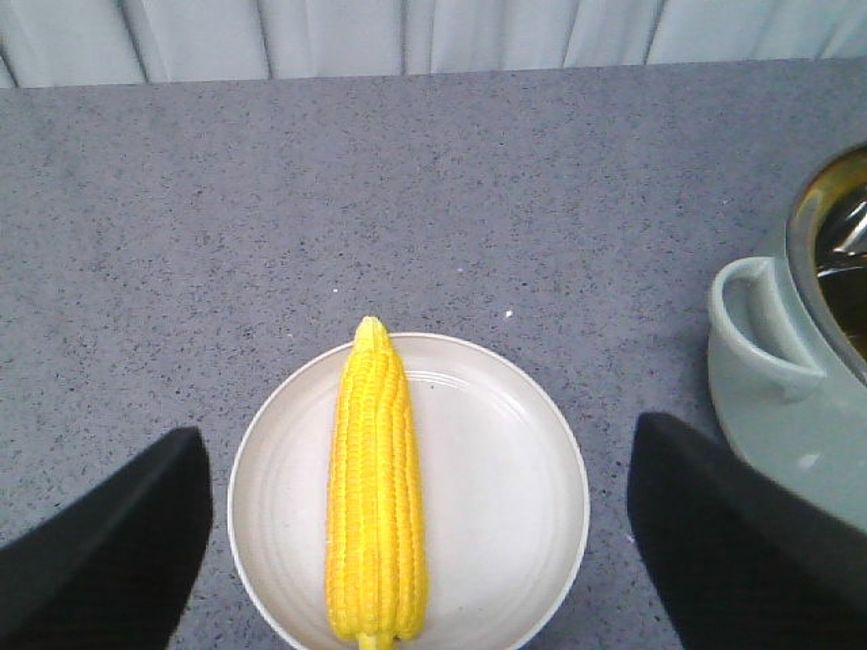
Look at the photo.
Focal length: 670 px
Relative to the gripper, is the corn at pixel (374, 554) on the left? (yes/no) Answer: Yes.
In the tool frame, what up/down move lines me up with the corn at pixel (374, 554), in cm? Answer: 16.0 centimeters down.
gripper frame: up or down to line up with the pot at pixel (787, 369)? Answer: Down.
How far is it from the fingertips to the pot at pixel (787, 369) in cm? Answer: About 24.9 centimeters.
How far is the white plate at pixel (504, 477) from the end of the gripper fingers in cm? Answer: About 28.7 centimeters.
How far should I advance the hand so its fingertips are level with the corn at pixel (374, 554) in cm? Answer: About 15.4 centimeters.
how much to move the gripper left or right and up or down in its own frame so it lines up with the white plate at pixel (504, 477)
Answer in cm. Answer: 5.5 centimeters right and 16.9 centimeters down.
